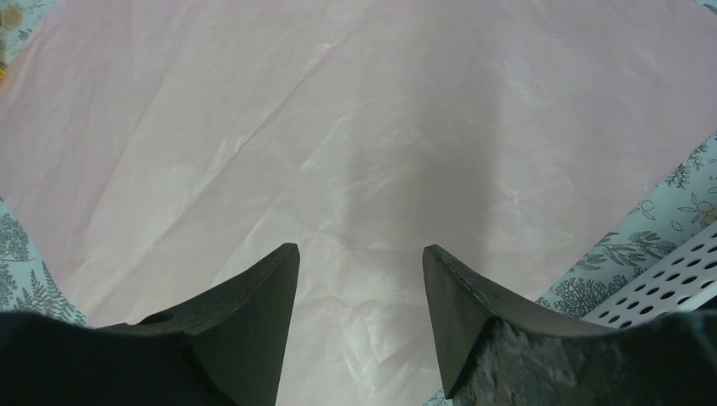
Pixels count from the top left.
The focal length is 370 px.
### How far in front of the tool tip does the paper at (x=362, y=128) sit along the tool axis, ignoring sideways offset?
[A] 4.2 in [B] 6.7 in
B

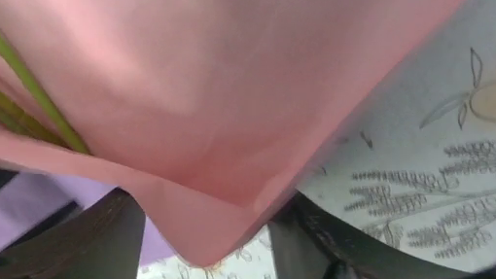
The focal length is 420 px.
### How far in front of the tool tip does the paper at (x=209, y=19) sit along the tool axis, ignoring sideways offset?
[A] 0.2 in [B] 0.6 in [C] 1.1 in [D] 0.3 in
C

